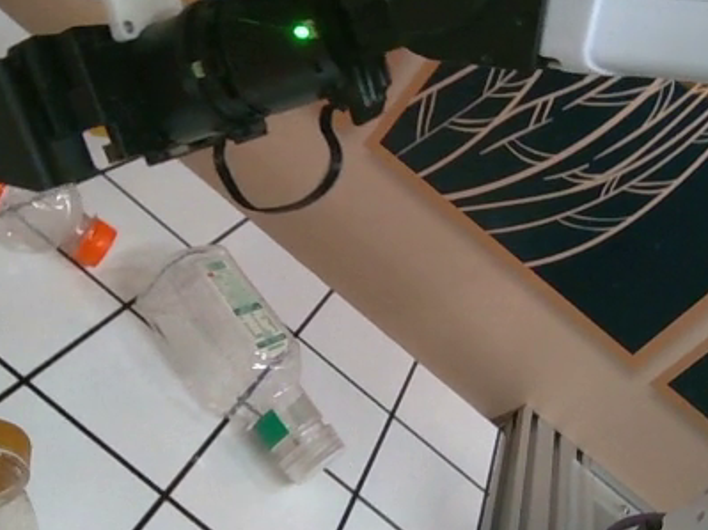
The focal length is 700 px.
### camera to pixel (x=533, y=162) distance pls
61.7 centimetres

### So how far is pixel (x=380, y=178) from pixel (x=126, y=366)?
31.7 centimetres

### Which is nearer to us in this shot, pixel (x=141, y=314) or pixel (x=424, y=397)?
pixel (x=141, y=314)

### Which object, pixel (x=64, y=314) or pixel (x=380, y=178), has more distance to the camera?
pixel (x=380, y=178)

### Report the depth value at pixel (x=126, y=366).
42.9 centimetres

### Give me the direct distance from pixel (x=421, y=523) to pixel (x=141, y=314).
24.4 centimetres

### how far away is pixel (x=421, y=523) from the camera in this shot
48.6 centimetres

